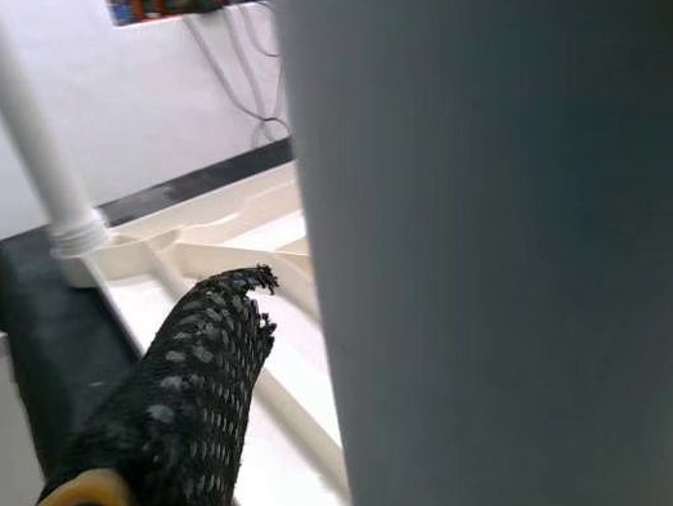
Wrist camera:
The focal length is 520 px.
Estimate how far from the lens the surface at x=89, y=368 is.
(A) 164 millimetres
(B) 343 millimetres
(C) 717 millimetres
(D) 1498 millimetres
(B) 343 millimetres
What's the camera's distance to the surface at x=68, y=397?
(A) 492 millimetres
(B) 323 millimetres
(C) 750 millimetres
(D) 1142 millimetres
(B) 323 millimetres
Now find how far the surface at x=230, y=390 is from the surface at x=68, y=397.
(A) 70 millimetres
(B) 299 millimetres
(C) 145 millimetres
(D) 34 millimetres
(B) 299 millimetres
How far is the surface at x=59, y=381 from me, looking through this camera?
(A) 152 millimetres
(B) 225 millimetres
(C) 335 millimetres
(C) 335 millimetres
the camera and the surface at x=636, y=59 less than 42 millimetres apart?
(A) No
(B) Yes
(B) Yes
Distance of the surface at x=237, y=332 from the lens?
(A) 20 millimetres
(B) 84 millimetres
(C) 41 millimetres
(B) 84 millimetres
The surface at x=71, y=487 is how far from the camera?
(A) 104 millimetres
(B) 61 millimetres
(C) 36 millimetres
(B) 61 millimetres
